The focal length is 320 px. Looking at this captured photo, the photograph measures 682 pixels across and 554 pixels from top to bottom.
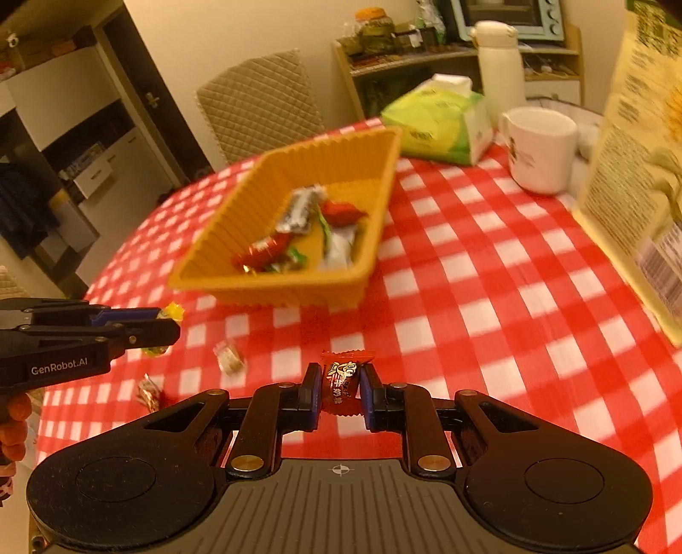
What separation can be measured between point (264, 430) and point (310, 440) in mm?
168

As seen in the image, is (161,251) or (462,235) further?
(161,251)

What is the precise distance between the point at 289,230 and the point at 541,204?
0.296 meters

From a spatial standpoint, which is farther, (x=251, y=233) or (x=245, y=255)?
(x=251, y=233)

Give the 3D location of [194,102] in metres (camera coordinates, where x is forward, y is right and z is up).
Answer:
(1.133, -0.667, 0.866)

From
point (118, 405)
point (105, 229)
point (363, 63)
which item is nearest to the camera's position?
point (118, 405)

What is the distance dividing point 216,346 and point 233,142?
1072 millimetres

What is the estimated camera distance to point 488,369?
0.694 ft

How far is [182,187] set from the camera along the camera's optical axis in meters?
2.927

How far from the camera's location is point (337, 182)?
0.439 metres

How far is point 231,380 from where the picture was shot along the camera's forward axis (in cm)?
27.5

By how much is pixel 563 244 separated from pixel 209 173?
10.427 feet

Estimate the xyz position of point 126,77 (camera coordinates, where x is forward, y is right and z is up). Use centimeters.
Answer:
(200.6, -209.1, 211.0)

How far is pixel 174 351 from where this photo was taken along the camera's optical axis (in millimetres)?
322

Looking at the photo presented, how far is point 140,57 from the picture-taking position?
6.376 feet

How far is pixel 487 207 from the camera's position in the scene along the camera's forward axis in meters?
0.318

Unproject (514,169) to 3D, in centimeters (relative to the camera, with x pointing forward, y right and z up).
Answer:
(31.1, 20.2, 14.6)

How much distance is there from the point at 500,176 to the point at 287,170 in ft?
0.991

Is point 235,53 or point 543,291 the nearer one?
point 543,291

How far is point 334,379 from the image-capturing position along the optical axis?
0.447 feet

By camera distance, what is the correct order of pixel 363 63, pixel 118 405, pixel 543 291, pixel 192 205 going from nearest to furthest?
pixel 543 291 → pixel 118 405 → pixel 192 205 → pixel 363 63

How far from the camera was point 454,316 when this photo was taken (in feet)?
0.813

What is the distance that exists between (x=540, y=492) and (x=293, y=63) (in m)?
1.266
